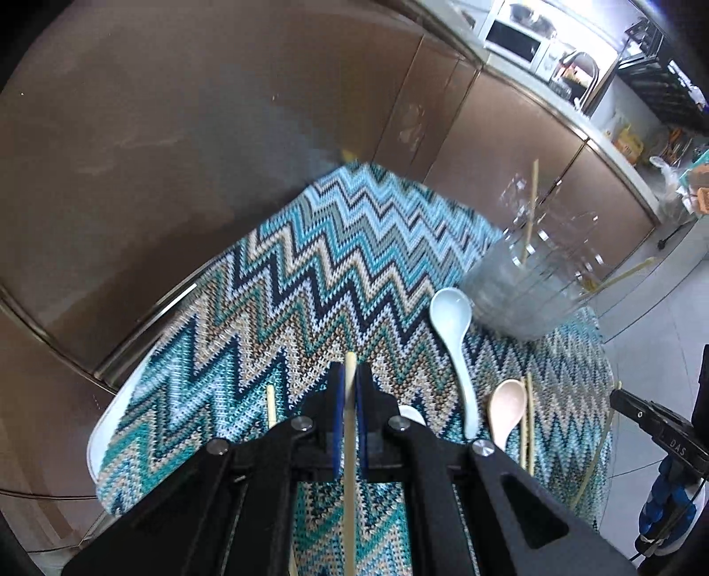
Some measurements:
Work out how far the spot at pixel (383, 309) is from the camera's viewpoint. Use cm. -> 26.5
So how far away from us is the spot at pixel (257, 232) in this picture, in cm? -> 27.5
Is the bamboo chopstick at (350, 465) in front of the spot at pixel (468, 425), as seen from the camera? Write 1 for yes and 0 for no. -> 1
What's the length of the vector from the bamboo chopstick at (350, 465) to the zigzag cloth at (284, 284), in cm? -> 18.1
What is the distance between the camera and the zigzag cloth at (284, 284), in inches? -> 9.9
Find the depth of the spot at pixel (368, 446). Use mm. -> 72
